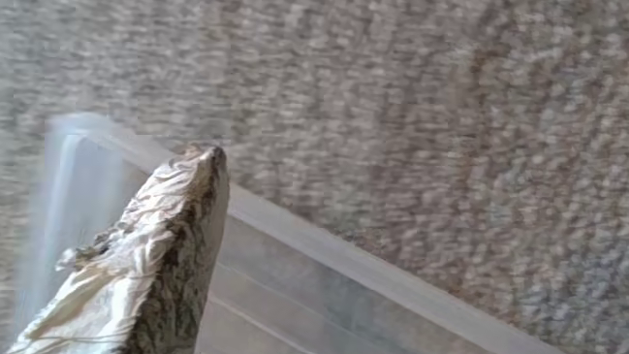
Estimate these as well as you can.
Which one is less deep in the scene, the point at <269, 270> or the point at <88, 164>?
The point at <269, 270>.
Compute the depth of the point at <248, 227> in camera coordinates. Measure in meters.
0.183 m.
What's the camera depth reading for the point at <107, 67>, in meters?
0.220 m.
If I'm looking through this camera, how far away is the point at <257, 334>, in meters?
0.190 m.
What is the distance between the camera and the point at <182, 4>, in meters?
0.201 m.
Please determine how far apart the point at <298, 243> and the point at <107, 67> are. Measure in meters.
0.096 m.
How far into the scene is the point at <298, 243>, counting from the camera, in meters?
0.176 m.
